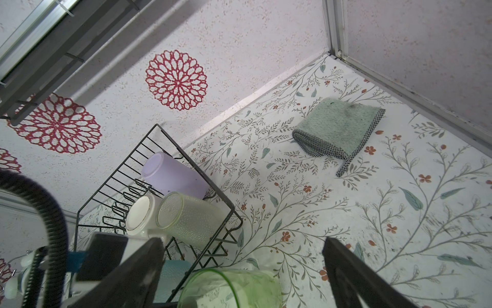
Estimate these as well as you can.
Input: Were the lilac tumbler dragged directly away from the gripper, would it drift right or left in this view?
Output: left
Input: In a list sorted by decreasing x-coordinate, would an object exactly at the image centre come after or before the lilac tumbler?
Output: before
